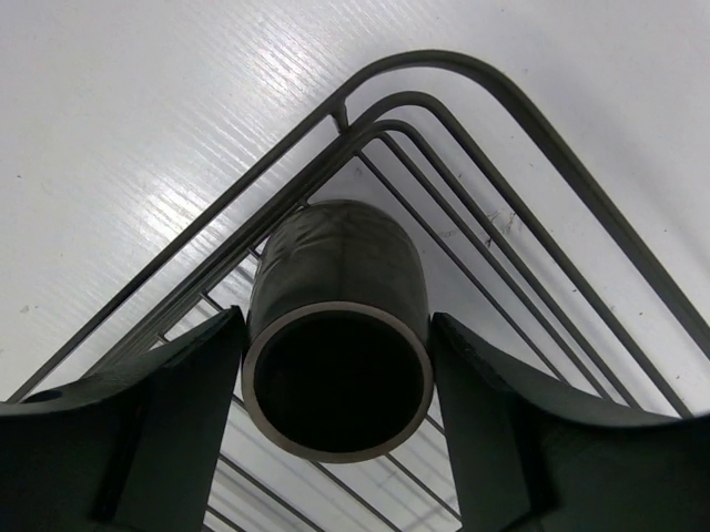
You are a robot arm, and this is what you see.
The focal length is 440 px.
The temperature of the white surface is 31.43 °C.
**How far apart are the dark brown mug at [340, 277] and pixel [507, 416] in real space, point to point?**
Estimated: 5.2 cm.

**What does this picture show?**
A dark cup-like cylinder sits between two black gripper fingers over a wire rack or basket on a white surface.

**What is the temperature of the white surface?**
The white surface is at 31.43 °C.

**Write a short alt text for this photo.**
Gripper fingers around a dark, hollow cylinder at the corner of a wire basket.

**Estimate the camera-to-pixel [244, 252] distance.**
Depth: 20.5 cm.

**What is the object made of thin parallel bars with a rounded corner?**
It is a wire rack or basket.

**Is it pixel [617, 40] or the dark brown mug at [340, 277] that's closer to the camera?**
The dark brown mug at [340, 277] is nearer.

